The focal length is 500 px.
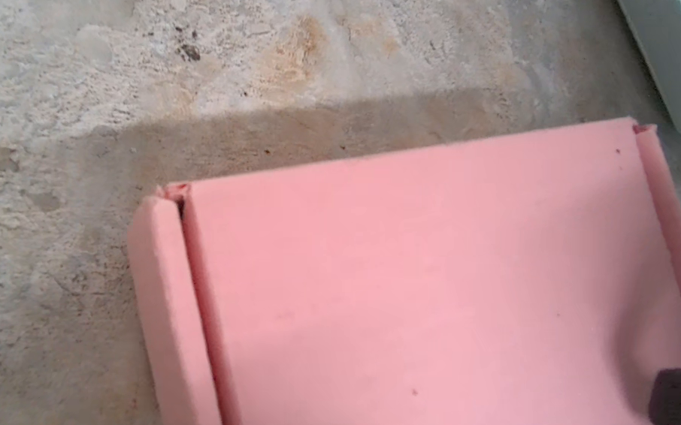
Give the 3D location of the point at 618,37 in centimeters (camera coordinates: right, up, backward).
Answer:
(13.2, 8.0, -28.8)

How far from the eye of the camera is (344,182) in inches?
4.39

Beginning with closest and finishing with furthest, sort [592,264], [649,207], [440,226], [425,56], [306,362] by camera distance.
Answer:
[306,362], [440,226], [592,264], [649,207], [425,56]

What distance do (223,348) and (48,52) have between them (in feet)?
0.297

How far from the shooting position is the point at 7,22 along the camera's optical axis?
0.383ft

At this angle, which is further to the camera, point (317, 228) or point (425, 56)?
point (425, 56)

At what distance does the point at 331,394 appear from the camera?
9.7 cm

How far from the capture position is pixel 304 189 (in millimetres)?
105

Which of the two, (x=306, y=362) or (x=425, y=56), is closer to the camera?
(x=306, y=362)

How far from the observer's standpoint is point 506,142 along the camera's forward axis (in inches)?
5.65

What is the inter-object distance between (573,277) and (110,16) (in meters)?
0.141

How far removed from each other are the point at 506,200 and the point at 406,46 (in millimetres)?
85

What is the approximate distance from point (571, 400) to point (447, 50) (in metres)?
0.129

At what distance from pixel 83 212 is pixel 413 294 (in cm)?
8.2

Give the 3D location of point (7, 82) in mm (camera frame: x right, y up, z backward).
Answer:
(-84, 31, -114)

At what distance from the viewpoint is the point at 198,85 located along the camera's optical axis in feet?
0.477

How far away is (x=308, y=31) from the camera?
0.175m

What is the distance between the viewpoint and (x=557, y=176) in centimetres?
15.1

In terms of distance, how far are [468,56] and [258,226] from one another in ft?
0.499

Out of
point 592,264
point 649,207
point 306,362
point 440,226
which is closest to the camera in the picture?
point 306,362

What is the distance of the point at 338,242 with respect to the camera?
10.7 centimetres

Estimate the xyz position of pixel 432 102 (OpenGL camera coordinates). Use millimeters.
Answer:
(32, 38, -202)

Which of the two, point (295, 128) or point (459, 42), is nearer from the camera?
point (295, 128)
